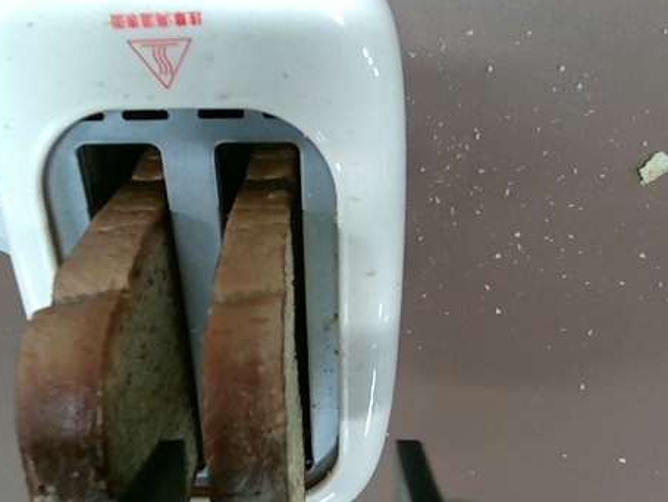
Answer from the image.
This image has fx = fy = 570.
Measured in 3D, the distance from pixel (494, 207) to the bread slice seen at (254, 377) is 249 mm.
The scene depth at the bread slice seen at (254, 377) is 124 mm.
From where the picture was taken, pixel (71, 488) is about 128 mm away.
